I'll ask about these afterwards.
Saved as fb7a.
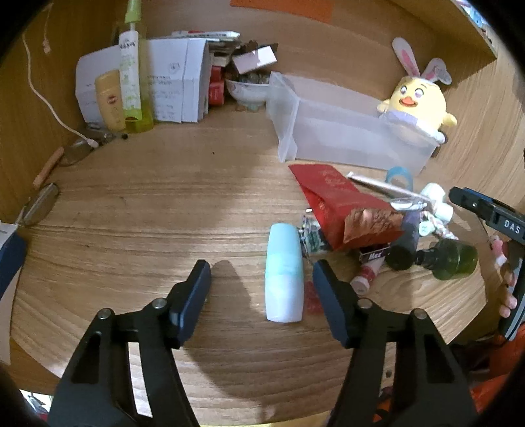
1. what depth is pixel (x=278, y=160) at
23.0 centimeters
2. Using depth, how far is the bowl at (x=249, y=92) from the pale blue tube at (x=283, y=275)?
30.7 centimeters
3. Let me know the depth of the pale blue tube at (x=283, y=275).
11.6 centimeters
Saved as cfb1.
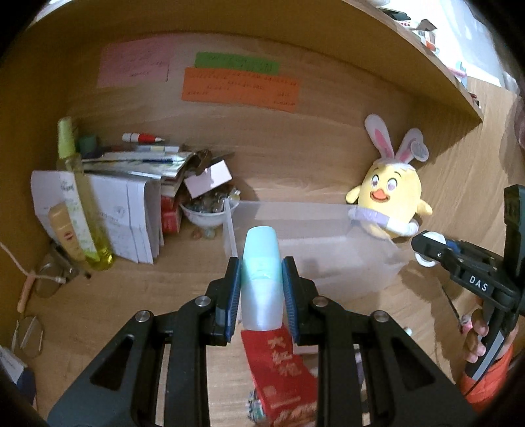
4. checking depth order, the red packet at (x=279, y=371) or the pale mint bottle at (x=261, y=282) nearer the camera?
The pale mint bottle
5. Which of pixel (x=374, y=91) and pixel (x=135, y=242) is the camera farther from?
Pixel (x=374, y=91)
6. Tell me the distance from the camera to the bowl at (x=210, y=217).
31.1 centimeters
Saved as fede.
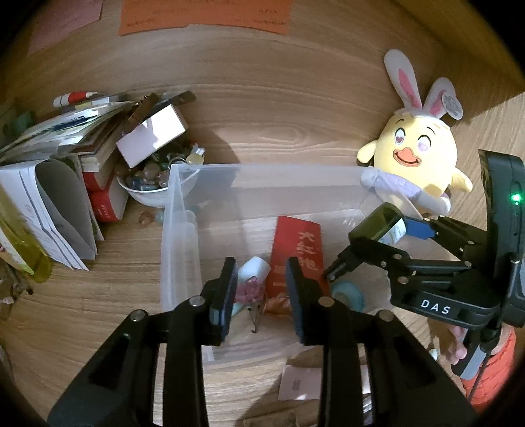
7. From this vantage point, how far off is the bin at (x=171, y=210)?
13.0 centimeters
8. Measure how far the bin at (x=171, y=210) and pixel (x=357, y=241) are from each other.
14.4 centimeters
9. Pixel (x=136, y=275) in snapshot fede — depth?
16.7 centimeters
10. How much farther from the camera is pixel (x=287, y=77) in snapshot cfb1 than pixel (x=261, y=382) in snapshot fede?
18.7 centimeters
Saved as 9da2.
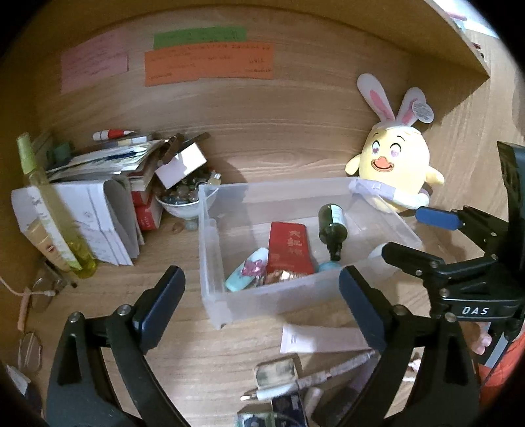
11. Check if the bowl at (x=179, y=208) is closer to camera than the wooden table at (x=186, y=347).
Nope
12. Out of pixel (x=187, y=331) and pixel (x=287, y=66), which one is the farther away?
Pixel (x=287, y=66)
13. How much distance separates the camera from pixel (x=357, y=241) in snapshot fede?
15.1 centimeters
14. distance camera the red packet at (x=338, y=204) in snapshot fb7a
12.9 centimeters
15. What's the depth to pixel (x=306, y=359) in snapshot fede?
13.7 centimeters
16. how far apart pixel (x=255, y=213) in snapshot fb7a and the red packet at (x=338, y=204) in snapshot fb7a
7.0 centimeters
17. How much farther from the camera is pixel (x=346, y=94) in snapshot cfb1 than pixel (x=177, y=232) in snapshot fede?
20.3 centimeters
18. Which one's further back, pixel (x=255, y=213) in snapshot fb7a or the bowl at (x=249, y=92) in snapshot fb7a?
The bowl at (x=249, y=92) in snapshot fb7a
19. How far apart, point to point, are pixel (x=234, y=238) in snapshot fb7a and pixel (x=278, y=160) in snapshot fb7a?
11.9 centimeters
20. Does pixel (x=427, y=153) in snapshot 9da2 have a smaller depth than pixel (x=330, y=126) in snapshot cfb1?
Yep
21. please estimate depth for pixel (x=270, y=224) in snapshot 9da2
32.3 centimeters
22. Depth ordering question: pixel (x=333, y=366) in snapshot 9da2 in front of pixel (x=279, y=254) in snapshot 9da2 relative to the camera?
Yep
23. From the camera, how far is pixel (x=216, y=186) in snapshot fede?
19.4 centimeters
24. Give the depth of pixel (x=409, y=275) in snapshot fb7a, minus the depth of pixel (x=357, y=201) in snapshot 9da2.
-18.3 centimeters
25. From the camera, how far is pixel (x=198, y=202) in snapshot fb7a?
17.0 centimeters
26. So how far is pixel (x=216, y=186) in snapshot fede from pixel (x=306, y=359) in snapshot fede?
18.3 centimeters
